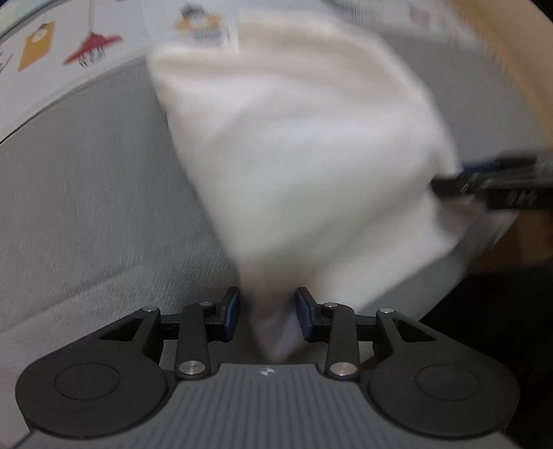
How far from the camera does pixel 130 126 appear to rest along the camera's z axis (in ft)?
0.609

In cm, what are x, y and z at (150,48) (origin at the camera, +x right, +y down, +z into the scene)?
(-13.2, -20.4, 20.4)

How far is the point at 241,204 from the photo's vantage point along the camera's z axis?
14.2cm

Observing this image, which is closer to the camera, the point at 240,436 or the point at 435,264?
the point at 240,436

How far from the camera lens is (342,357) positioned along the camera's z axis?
0.065 metres

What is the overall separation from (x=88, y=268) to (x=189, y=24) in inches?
11.28

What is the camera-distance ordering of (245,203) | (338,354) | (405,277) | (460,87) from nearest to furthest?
(338,354) → (245,203) → (405,277) → (460,87)

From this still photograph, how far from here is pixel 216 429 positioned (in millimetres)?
39

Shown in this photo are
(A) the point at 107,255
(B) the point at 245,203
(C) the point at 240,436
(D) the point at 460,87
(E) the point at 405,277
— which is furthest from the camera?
(D) the point at 460,87

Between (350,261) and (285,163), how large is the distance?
7.9 centimetres

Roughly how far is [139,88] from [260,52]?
11.9 cm

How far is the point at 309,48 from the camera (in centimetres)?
17.2

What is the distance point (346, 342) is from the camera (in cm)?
7.3

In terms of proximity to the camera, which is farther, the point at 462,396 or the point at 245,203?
the point at 245,203

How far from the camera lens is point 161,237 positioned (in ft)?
0.581

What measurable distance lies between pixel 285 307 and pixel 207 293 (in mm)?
59

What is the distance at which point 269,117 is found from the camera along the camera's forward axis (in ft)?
0.478

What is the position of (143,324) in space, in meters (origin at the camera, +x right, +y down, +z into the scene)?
(-0.045, 0.032, 0.080)

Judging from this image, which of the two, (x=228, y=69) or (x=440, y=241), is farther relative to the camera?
(x=440, y=241)

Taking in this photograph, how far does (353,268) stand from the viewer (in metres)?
0.172

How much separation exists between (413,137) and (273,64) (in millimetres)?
128

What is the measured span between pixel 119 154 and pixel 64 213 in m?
0.069

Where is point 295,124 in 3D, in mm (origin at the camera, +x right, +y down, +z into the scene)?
(15, -68, 150)
